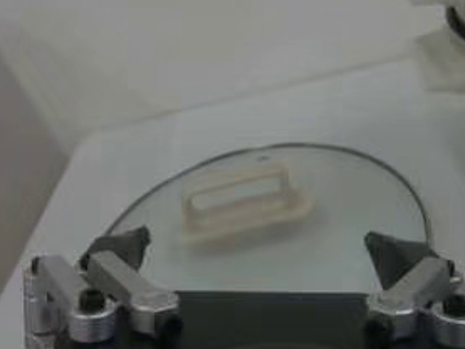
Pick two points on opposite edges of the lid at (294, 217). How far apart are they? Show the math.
True size ≈ 27.1 cm
Opposite edges: (123, 215), (427, 220)
Apparent size = √((427 − 123)² + (220 − 215)²) = 304 px
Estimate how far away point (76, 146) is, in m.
0.729
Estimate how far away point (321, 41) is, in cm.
66.8
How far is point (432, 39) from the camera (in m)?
0.384
